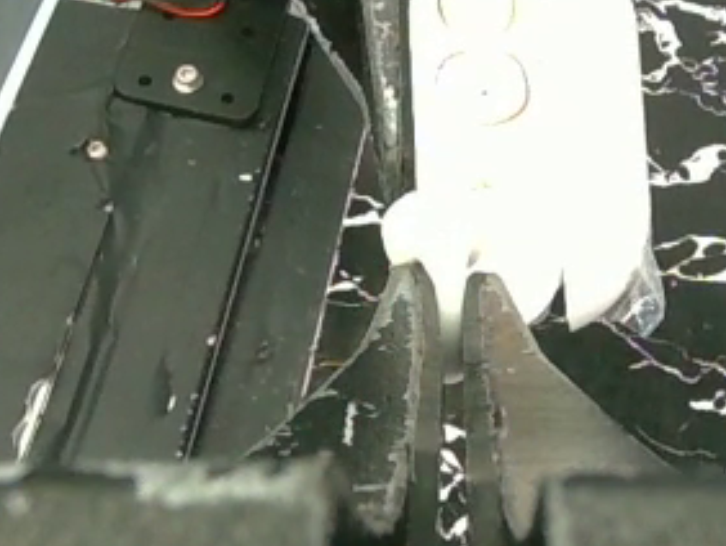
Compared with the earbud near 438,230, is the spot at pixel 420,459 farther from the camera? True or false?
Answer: false
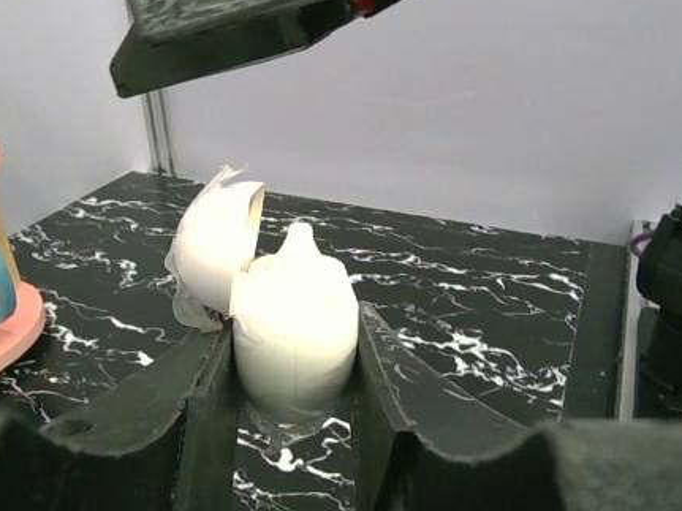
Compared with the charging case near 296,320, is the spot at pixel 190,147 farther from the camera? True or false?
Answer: true
